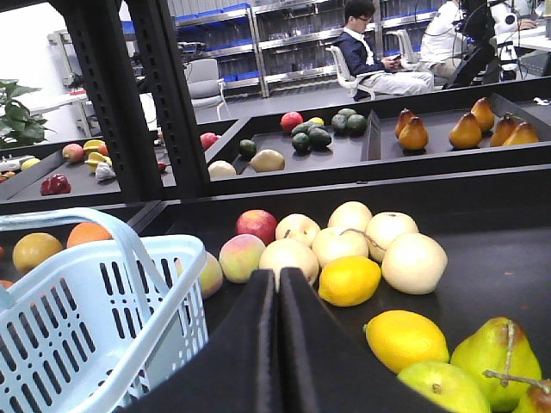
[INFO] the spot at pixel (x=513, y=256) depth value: 24.4 inches.
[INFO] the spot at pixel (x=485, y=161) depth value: 33.3 inches.
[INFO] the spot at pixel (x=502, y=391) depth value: 14.5 inches.
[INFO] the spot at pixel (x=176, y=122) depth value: 33.2 inches.
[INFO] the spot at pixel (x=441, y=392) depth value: 13.6 inches.
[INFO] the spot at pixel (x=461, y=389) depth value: 13.5 inches.
